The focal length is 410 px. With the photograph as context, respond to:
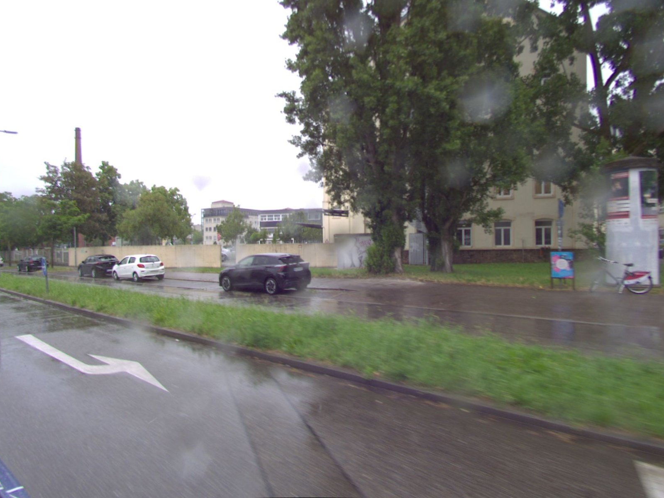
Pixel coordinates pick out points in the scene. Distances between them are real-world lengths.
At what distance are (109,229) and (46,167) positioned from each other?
10.7 m

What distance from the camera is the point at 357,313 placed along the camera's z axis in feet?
87.4

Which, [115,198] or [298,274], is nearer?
[298,274]

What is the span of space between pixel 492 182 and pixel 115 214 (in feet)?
168

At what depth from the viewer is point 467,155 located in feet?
62.5

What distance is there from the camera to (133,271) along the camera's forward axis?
22305mm

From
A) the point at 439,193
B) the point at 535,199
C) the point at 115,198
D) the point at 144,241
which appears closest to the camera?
the point at 439,193

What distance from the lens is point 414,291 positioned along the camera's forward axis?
14877 millimetres

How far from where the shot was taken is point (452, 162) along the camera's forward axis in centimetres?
1784

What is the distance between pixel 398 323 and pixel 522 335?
1777cm

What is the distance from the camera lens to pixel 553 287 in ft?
47.5

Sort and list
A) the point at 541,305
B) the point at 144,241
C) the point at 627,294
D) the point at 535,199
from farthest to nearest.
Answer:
the point at 144,241 → the point at 535,199 → the point at 627,294 → the point at 541,305

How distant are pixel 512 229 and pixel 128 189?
2075 inches

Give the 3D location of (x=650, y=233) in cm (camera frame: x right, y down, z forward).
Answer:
(979, -47, 1332)

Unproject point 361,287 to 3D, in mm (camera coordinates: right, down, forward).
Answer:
(1146, 1468, 16444)

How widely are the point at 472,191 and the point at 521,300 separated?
24.1ft

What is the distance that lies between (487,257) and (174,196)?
2259 inches

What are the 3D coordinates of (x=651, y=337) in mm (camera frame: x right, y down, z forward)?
(9304, 2497, 12615)

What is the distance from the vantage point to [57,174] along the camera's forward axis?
4789 cm

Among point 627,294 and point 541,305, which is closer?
point 541,305

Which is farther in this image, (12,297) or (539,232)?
(539,232)

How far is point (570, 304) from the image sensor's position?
11340 millimetres

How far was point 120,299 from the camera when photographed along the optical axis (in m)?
11.7
